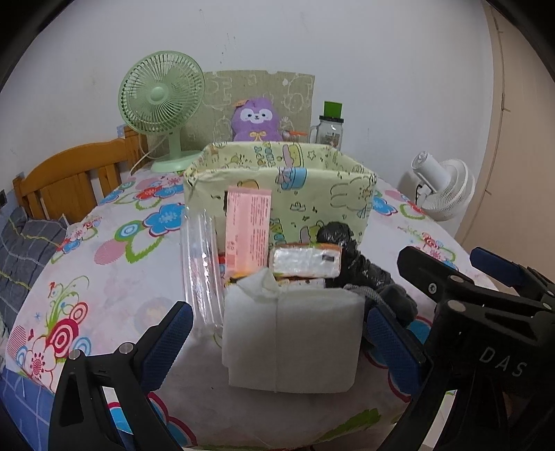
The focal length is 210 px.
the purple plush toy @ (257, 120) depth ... 52.4 centimeters
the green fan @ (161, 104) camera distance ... 35.0 centimeters
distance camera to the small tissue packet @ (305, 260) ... 15.8 centimeters
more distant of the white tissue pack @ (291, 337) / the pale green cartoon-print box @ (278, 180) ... the pale green cartoon-print box
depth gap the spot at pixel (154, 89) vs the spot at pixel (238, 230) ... 12.9 centimeters
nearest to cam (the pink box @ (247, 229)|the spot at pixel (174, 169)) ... the pink box @ (247, 229)
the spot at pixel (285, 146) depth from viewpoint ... 31.1 centimeters
